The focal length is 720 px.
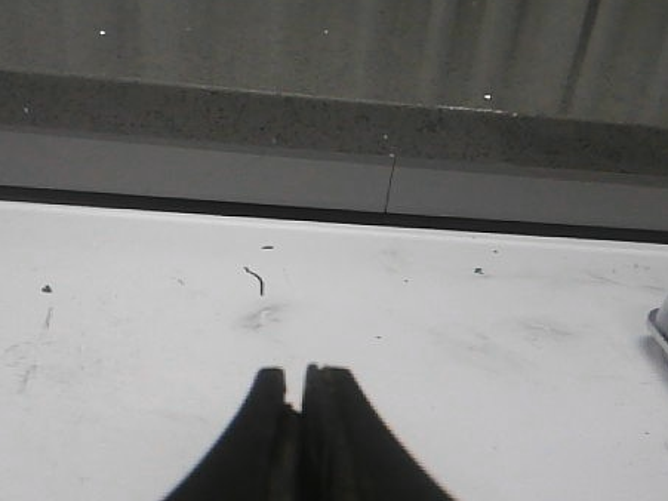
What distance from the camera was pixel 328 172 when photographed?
0.536 m

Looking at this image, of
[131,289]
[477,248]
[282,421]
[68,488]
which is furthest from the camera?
[477,248]

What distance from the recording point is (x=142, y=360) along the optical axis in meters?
0.381

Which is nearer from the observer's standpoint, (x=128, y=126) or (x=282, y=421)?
(x=282, y=421)

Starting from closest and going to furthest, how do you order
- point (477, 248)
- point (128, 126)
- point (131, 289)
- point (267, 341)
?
point (267, 341)
point (131, 289)
point (128, 126)
point (477, 248)

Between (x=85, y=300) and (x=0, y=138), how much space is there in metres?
0.160

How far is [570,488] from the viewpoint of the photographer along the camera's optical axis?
1.112 feet

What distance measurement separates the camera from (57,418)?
33.7 centimetres

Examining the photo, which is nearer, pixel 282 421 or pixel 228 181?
pixel 282 421

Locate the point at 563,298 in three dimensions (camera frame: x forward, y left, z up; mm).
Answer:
(489, -152, -32)

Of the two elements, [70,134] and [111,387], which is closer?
[111,387]

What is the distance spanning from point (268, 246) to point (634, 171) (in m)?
0.273

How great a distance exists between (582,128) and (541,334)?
0.164 m

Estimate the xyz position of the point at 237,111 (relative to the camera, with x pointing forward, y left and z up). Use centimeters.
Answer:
(50.3, 6.7, 9.6)

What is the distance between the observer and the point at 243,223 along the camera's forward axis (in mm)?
533

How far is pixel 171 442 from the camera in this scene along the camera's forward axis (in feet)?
1.093

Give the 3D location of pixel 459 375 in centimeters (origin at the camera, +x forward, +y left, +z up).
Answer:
(40.3, -6.9, -6.9)

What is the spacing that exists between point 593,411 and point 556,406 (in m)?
0.020

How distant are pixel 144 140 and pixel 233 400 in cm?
22.8

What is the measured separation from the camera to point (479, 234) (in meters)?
0.558

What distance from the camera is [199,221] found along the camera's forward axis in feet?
1.728

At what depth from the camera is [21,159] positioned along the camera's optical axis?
51.5cm

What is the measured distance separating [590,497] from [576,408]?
6.3cm
